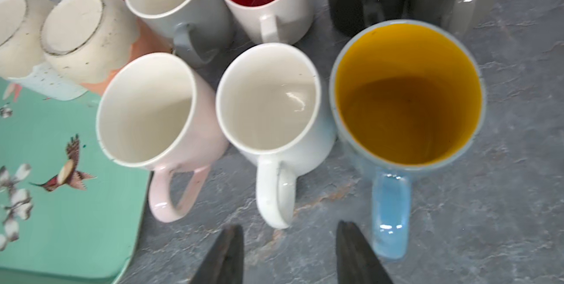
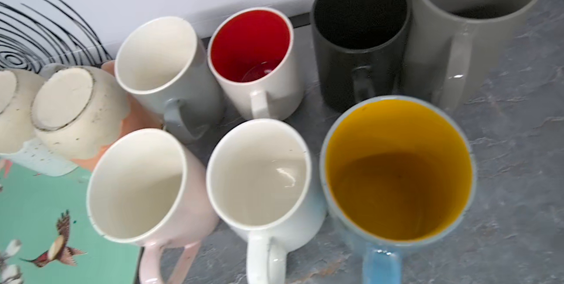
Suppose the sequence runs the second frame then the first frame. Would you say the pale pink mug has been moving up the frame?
Yes.
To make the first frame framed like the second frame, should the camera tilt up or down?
Up.
